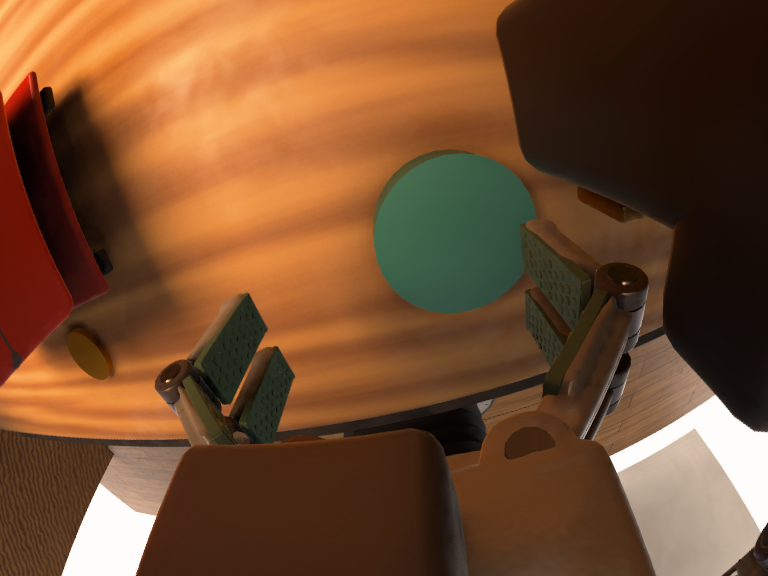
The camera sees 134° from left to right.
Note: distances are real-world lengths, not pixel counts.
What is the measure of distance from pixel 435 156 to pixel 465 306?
96 millimetres

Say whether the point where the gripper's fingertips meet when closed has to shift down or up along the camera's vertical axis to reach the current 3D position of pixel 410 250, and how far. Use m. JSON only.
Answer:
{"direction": "up", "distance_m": 0.031}

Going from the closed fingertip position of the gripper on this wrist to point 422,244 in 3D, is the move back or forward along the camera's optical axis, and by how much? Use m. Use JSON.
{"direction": "forward", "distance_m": 0.050}

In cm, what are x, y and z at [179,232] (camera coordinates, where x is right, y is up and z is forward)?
(-14.5, 3.9, 20.0)

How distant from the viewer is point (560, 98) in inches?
2.87

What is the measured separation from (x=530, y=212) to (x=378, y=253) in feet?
0.308

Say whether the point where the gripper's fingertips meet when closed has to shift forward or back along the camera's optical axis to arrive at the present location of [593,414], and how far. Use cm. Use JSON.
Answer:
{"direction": "back", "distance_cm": 8.3}

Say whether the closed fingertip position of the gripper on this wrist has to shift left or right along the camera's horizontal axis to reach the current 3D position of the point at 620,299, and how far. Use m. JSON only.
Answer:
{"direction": "right", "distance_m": 0.055}

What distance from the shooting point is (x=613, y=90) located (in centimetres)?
5.1

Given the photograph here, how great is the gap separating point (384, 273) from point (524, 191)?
9.6cm

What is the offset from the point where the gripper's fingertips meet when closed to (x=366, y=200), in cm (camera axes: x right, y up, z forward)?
(-1.4, 6.4, 6.4)

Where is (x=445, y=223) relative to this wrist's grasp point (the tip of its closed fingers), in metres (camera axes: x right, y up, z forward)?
(0.031, 0.046, 0.045)

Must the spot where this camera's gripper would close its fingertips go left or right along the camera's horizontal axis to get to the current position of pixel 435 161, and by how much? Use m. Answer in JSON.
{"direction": "right", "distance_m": 0.024}

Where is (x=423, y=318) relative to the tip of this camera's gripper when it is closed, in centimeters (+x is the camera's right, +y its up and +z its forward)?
(2.6, -1.3, 10.8)

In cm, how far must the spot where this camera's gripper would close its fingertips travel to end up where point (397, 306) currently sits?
10.2

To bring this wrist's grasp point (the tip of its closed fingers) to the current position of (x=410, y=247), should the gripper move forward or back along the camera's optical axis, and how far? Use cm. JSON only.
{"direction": "forward", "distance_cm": 5.1}

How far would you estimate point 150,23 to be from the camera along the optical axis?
0.127m

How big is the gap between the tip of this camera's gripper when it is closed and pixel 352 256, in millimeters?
90

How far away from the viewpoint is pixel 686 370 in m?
1.492

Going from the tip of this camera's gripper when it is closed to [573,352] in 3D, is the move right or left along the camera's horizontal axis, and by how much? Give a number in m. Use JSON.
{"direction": "right", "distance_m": 0.035}
